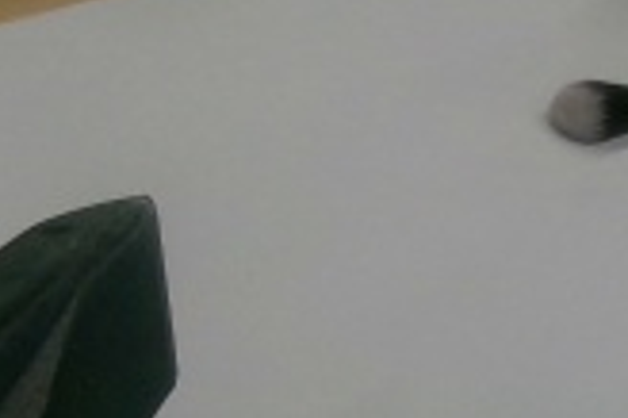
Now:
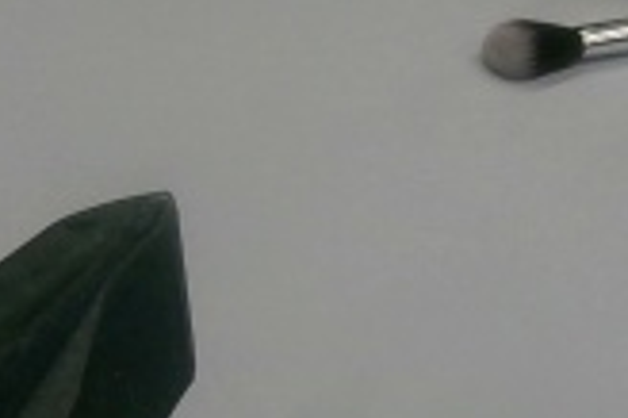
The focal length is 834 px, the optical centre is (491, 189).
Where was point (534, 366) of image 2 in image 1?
out of view
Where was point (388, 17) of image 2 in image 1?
[453, 69]
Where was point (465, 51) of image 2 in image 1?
[530, 110]
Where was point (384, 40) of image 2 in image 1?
[449, 94]
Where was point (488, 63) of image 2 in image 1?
[555, 124]
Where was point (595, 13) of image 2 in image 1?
out of view
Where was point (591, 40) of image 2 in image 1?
out of view
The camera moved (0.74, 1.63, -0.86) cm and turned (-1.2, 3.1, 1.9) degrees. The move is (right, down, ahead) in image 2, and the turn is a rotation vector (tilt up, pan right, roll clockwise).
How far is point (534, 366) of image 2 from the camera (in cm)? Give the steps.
Same point in image 1: out of view, so can't triangulate
Estimated depth ≈ 20.8 cm
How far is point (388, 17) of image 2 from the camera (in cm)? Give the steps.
Same point in image 1: (453, 69)
Lens distortion: small
With the camera's turn undone = (453, 69) rotated by (1.2, -3.1, -1.9) degrees = (403, 53)
Parallax in y = 53 - 17 = 36 px
Pixels from centre = 53 - 189 = -136 px
Depth = (focal length × move down - pixels from centre × move ahead) / parallax = (834 × 1.63 - (-136) × (-0.86)) / 36 = (1359.42 - 116.96) / 36 = 1242.46 / 36 = 34.5 cm
